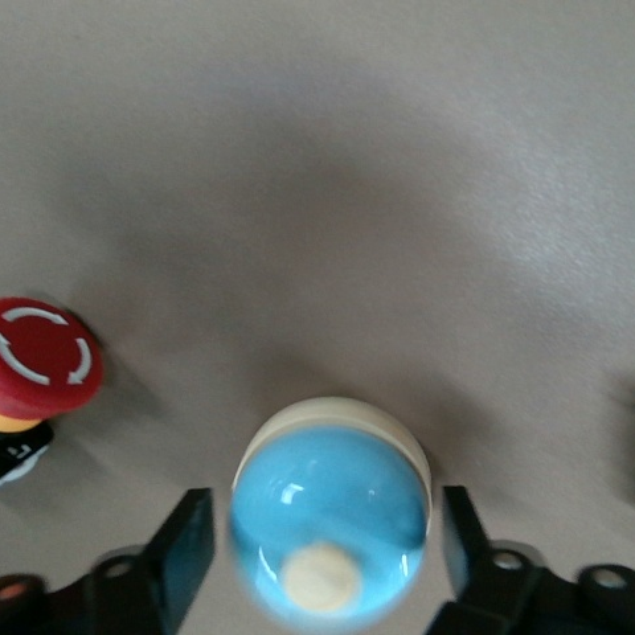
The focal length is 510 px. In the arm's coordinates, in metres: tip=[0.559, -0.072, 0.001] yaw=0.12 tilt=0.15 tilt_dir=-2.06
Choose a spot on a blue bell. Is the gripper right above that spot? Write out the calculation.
Blue bell: pixel (331, 523)
Going straight down, the gripper lands at: (326, 505)
Error right in the picture ≈ 0.006 m
Error up in the picture ≈ 0.014 m, ignoring height (the point only appears below the landing spot because of the viewpoint)
Picture right, in the arm's axes = (cos(yaw), sin(yaw)) = (cos(0.12), sin(0.12)) = (0.993, 0.120)
Picture up, in the arm's axes = (-sin(yaw), cos(yaw)) = (-0.120, 0.993)
Move = error right · picture right + error up · picture up = 0.006 · (0.993, 0.120) + 0.014 · (-0.120, 0.993) = (0.004, 0.015) m
New position = tip + move = (0.559, -0.072) + (0.004, 0.015) = (0.563, -0.057) m
Length of the move = √(0.004² + 0.015²) = 0.016 m
Lined up (within 0.02 m)? 0.016 < 0.02, so yes
